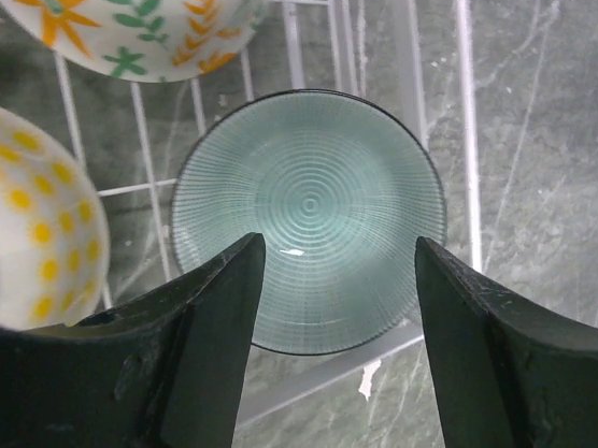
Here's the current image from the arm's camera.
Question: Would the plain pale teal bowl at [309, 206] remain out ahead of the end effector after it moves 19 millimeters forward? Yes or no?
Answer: yes

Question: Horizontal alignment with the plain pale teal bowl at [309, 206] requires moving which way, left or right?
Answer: left

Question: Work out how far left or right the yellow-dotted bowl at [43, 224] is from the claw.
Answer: 10.0 centimeters left

